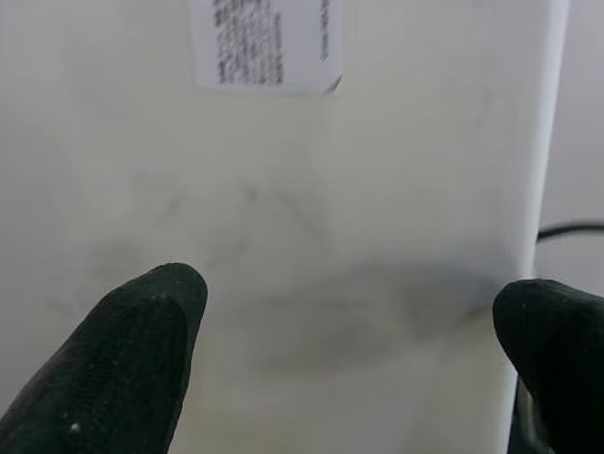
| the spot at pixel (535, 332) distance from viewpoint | 8.3 cm |
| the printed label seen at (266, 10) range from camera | 10.1 cm |
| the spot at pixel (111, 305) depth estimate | 7.7 cm |
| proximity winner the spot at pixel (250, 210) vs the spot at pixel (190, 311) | the spot at pixel (190, 311) |
